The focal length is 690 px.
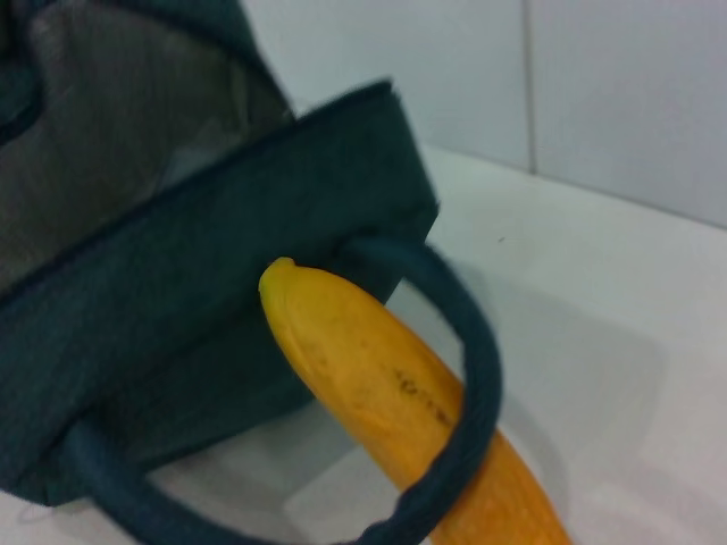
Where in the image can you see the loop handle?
(470, 375)

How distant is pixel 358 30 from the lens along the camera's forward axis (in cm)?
48.5

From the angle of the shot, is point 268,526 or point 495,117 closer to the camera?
point 268,526

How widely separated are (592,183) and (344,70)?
0.217 meters

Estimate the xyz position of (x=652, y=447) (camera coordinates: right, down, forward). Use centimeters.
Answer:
(12.3, 7.6, 30.3)

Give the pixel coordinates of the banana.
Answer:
(386, 387)

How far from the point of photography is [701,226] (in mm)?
375

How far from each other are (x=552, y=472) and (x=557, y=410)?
0.035m

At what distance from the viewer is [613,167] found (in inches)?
15.41

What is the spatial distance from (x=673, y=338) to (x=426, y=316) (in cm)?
13.3

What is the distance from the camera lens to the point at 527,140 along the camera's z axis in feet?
1.409

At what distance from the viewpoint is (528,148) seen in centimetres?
43.4

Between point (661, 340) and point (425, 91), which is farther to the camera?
point (425, 91)

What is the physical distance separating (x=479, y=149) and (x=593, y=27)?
0.441 ft

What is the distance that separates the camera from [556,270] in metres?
0.397

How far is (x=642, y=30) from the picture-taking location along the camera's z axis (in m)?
0.329

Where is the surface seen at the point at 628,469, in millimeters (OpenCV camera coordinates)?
(111, 84, 299)

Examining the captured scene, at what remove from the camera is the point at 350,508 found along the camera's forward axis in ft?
1.086
